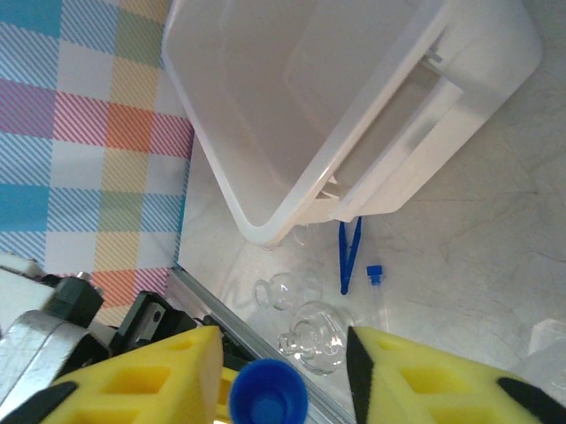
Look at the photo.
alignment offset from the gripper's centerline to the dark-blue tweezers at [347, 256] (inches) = 3 to the right and 6 down
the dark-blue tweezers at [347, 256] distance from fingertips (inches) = 13
